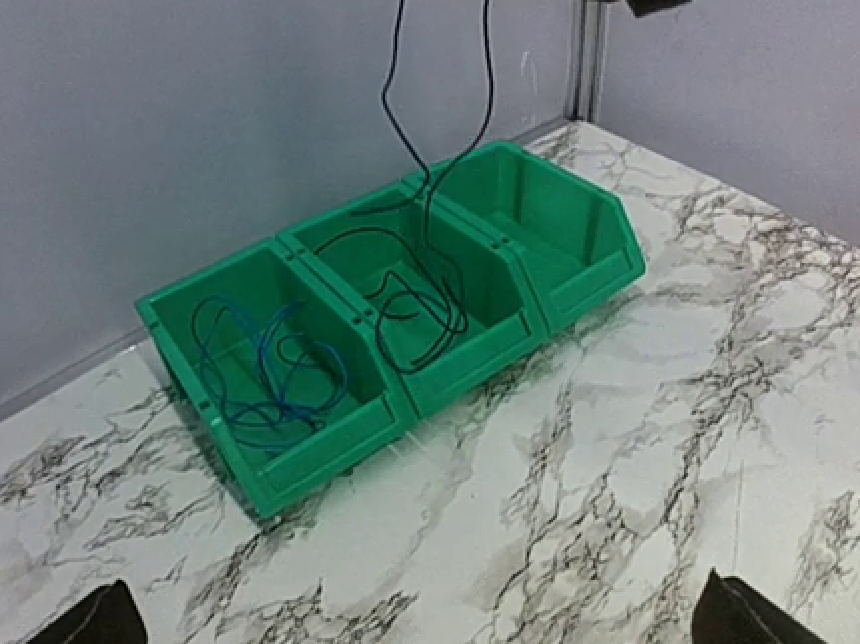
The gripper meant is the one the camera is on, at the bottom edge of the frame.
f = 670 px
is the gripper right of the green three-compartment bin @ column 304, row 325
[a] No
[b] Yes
b
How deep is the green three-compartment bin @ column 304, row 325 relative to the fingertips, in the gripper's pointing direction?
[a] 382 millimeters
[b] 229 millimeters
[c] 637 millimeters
a
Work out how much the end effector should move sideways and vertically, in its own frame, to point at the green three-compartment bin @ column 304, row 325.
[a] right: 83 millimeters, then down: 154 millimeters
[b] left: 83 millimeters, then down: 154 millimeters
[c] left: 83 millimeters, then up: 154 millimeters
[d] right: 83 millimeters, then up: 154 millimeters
b
